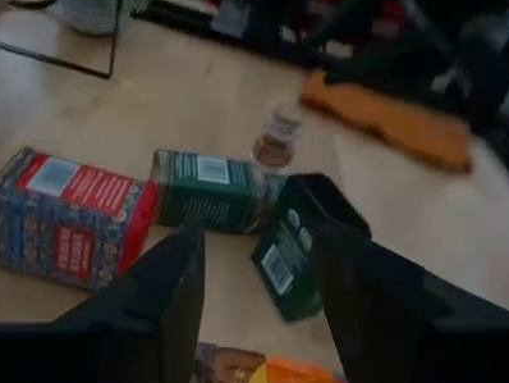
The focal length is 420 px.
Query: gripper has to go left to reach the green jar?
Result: yes
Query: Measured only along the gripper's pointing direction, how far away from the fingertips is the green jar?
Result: 17.3 cm
